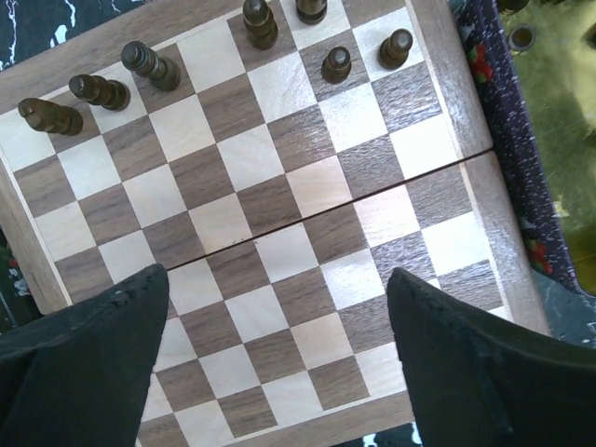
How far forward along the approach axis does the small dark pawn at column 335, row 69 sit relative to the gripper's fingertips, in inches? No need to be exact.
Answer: 4 in
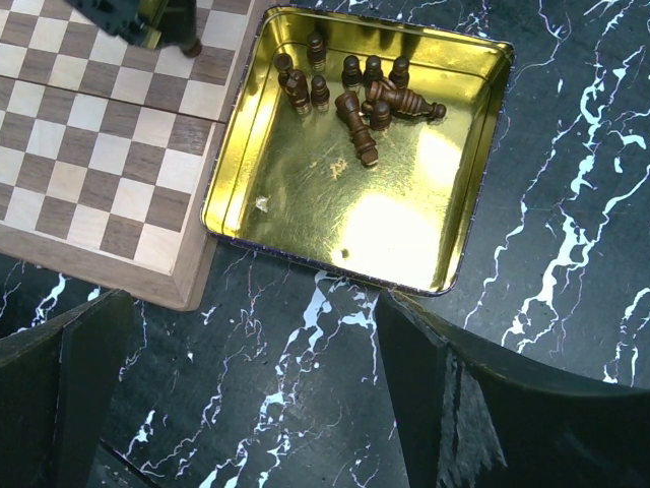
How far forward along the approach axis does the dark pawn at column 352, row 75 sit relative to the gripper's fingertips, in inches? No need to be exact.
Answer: 9 in
